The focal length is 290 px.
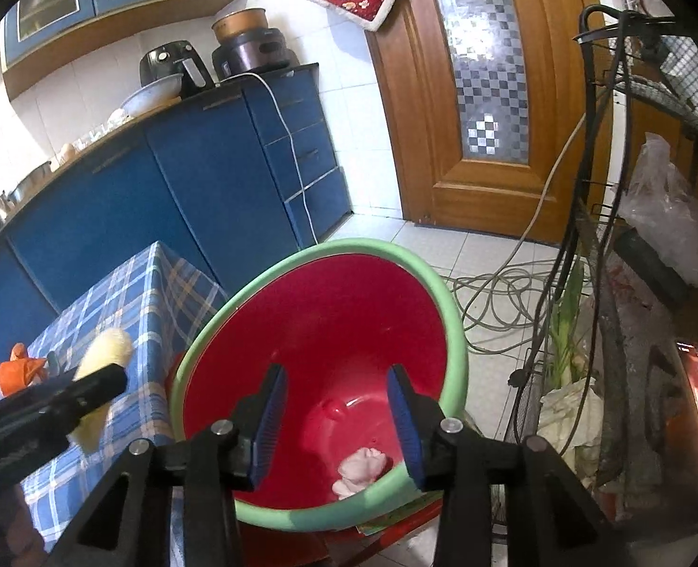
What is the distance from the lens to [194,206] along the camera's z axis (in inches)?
30.48

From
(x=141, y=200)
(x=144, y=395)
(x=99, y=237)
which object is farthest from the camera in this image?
(x=141, y=200)

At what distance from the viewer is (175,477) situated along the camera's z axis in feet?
0.19

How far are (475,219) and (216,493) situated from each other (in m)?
1.21

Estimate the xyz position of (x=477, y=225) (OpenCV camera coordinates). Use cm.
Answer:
(52.6, -24.0, 109.6)

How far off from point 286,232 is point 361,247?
3.051 ft

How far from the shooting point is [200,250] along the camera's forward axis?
829mm

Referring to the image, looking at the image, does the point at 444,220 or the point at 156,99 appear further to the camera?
the point at 444,220

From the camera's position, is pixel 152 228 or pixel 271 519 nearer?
pixel 271 519

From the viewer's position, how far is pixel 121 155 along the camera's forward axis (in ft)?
1.75

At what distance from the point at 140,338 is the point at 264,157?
0.89 m

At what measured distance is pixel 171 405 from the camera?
192 millimetres

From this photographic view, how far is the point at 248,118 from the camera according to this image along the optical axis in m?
0.84

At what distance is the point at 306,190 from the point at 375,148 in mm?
354

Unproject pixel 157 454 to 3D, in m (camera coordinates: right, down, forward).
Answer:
(-0.055, 0.049, 0.060)

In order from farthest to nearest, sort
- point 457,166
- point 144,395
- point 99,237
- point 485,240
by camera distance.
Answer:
point 485,240, point 457,166, point 99,237, point 144,395

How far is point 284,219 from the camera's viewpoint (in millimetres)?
1110

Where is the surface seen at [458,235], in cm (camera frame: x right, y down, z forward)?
(46.2, -20.4, 115.8)

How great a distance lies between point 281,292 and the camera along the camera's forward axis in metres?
0.30

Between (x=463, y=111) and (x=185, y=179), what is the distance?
932 millimetres

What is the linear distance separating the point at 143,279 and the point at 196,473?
0.36m

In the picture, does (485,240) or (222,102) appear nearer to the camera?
(222,102)

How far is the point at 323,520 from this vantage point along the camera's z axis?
114 mm
